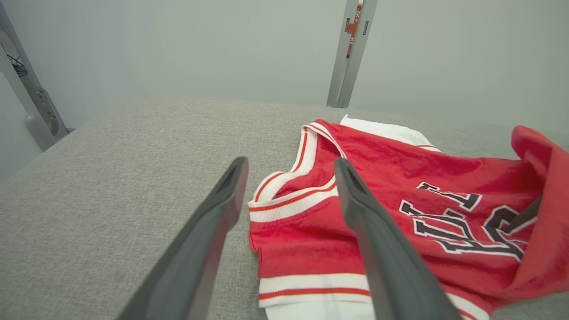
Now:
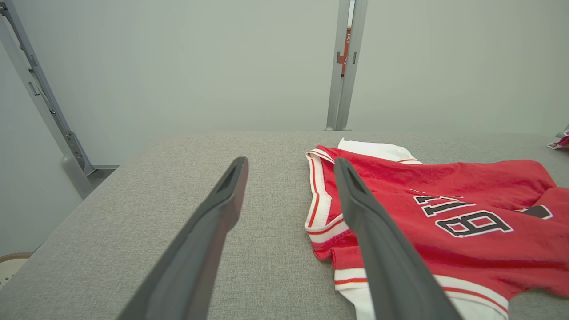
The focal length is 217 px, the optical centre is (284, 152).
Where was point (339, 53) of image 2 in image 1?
[349, 20]
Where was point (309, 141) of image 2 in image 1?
[306, 115]
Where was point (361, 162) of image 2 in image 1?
[367, 140]
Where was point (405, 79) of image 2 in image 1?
[419, 58]
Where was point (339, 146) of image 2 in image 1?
[342, 122]
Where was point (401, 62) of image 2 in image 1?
[418, 38]
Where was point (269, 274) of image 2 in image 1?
[236, 283]
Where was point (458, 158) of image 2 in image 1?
[479, 148]
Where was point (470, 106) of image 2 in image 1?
[483, 96]
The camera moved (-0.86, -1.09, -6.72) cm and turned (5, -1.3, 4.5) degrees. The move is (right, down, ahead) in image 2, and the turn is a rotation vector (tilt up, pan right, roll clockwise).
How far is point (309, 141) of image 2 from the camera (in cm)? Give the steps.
Same point in image 1: (306, 115)
Lens distortion: small
Corrected for the turn = (306, 115) rotated by (-5, 1.3, -4.5) degrees = (308, 132)
Disparity in y = 132 - 141 = -9 px, too small to triangulate
Estimated depth ≈ 43.9 cm
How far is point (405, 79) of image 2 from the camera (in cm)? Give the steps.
Same point in image 1: (419, 58)
Lens distortion: small
Corrected for the turn = (419, 58) rotated by (-5, 1.3, -4.5) degrees = (414, 68)
Disparity in y = 68 - 79 = -11 px
Pixels from centre = 68 - 152 = -84 px
Depth = (focal length × move down - pixels from centre × move ahead) / disparity = (217 × (-1.09) - (-84) × (-6.72)) / (-11) = (-236.53 - 564.48) / (-11) = -801.01 / (-11) = 72.8 cm
